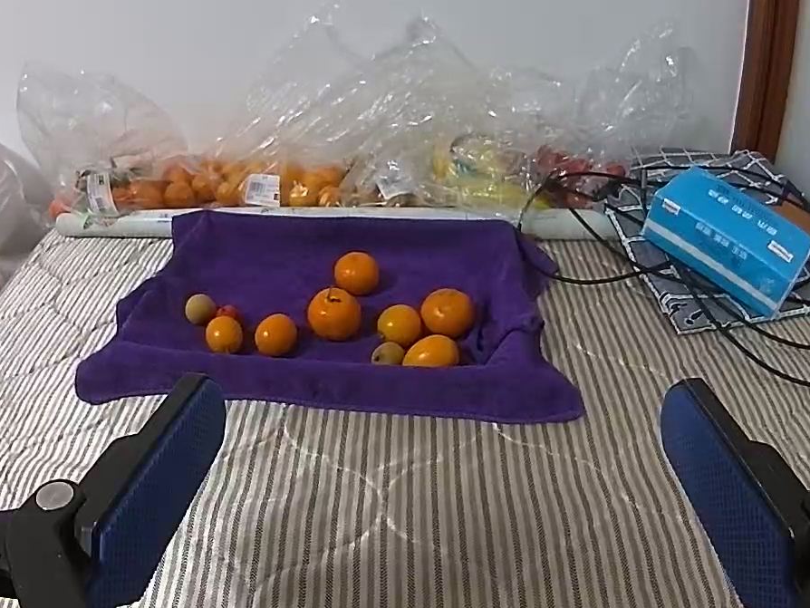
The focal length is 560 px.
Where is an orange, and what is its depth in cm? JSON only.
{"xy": [445, 310], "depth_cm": 44.1}
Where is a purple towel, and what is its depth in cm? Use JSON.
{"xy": [264, 265], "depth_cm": 53.9}
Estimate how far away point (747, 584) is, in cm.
6.8
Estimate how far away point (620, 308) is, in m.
0.488
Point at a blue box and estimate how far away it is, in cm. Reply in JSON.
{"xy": [722, 232], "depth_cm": 45.7}
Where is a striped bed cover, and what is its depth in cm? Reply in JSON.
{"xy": [375, 596], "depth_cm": 26.8}
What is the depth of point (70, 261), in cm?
55.8
